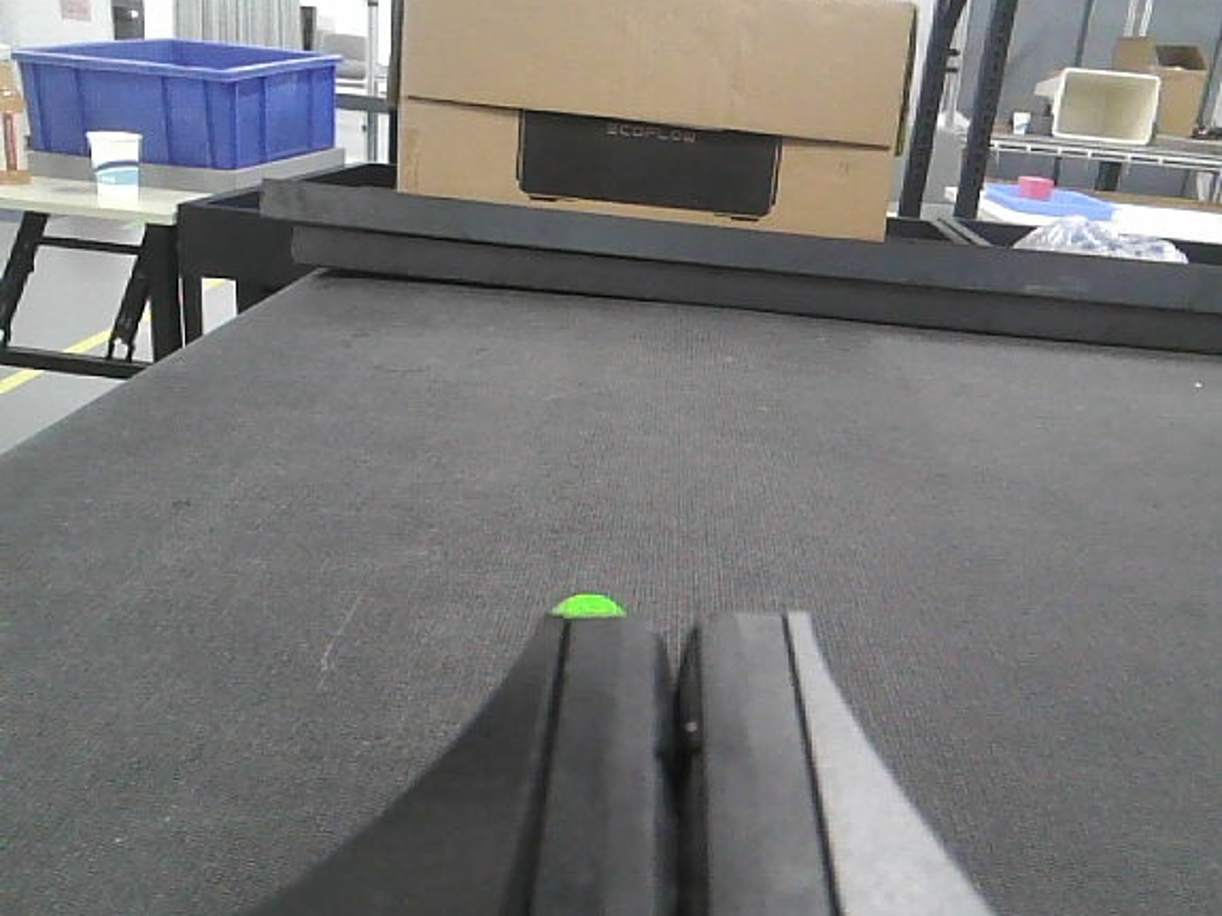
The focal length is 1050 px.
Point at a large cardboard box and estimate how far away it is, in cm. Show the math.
Pixel: (662, 90)
Opposite edges: (400, 70), (905, 124)
Size in the image = sqrt((905 - 400)^2 + (124 - 70)^2) = 508 px
Real size ≈ 46.8 cm
Depth = focal length * real size / size in the image = 1050 * 46.8 / 508 = 96.7 cm
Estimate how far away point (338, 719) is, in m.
0.37
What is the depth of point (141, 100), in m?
1.48
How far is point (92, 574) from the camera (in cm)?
44.9
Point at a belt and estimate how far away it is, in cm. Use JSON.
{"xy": [851, 475], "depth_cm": 62.3}
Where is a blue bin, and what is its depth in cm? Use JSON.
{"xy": [183, 105], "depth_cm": 146.8}
